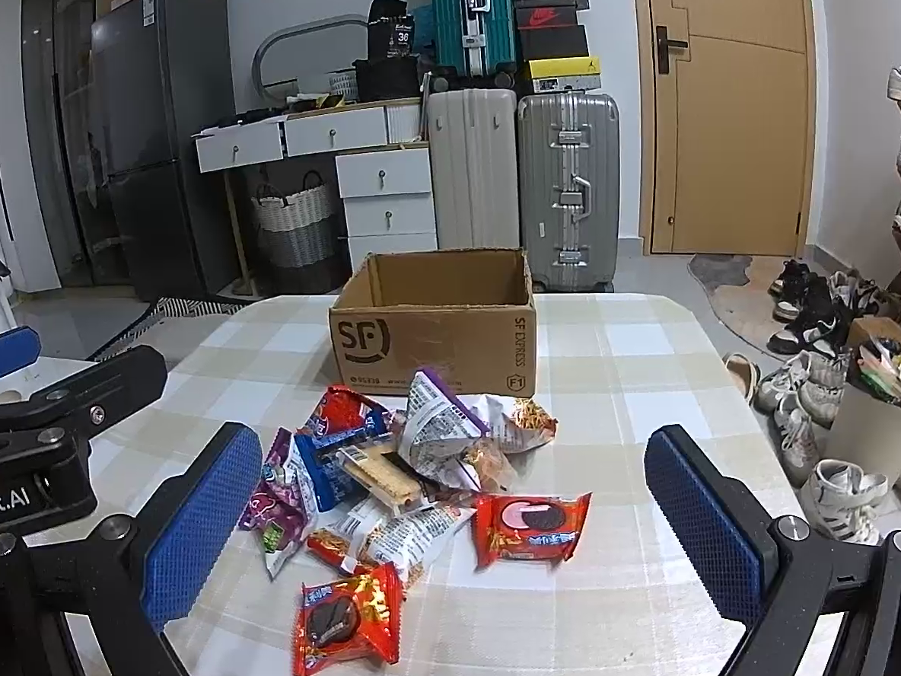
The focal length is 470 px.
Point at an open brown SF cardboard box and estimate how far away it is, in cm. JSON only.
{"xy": [436, 324], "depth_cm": 42.9}
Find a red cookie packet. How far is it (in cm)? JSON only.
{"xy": [348, 617], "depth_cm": 21.3}
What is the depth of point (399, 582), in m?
0.250
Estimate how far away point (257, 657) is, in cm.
21.2
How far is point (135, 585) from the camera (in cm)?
5.2
